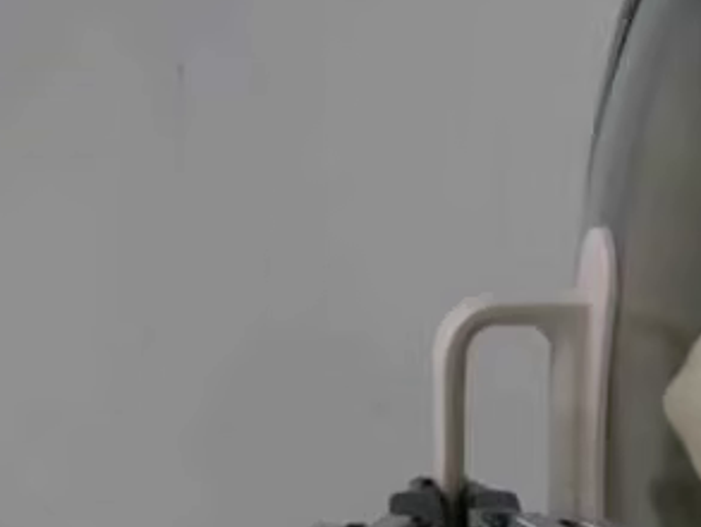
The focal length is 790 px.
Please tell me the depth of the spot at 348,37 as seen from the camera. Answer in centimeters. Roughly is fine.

About 54 cm from the camera.

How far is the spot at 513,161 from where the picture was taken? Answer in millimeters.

The camera is 530 mm from the spot at 513,161.

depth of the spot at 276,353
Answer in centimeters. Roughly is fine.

I'd say 56 cm.

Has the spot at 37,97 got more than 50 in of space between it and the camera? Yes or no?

no

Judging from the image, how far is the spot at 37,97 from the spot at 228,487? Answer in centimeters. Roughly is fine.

approx 30 cm

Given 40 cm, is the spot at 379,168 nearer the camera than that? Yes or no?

no

